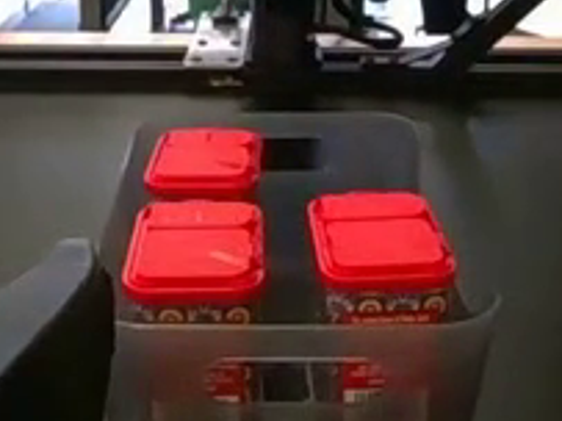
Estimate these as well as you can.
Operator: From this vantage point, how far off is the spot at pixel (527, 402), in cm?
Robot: 33.7 cm
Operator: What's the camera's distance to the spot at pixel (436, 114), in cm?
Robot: 59.8 cm
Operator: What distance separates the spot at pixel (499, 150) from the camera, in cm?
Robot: 54.2 cm
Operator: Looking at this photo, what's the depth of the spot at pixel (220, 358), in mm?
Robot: 287 mm
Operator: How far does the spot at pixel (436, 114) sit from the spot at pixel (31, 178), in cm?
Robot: 26.6 cm
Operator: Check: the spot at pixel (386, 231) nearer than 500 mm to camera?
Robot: Yes
